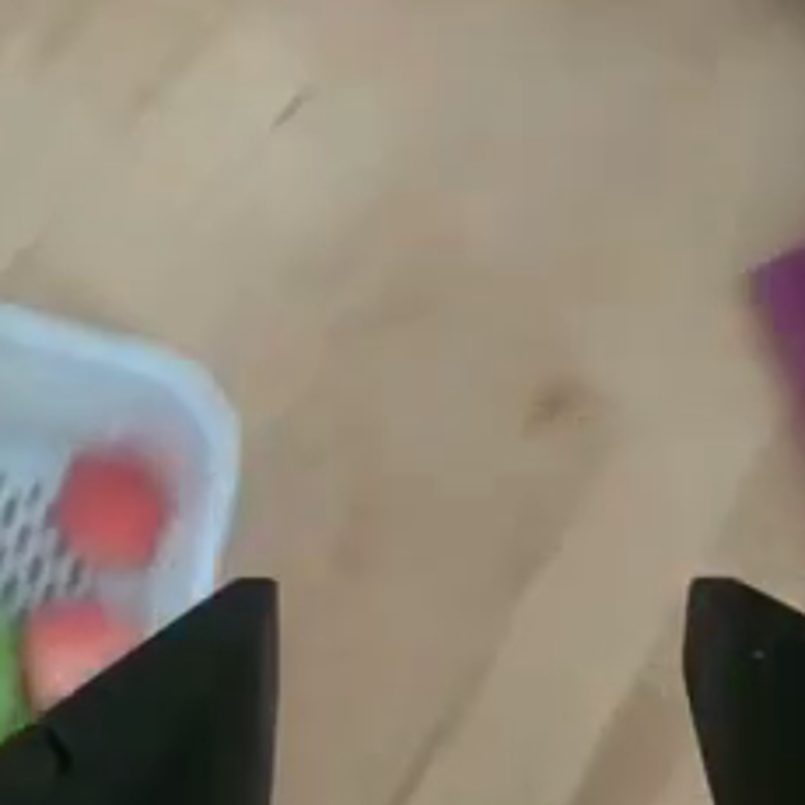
- how wide would u say the red strawberry at <113, 505> is
[A] 1.2in
[B] 1.8in
- [A]
- distance camera the red strawberry at <113, 505>
[A] 24.7in
[B] 12.1in
[C] 6.0in
- [B]
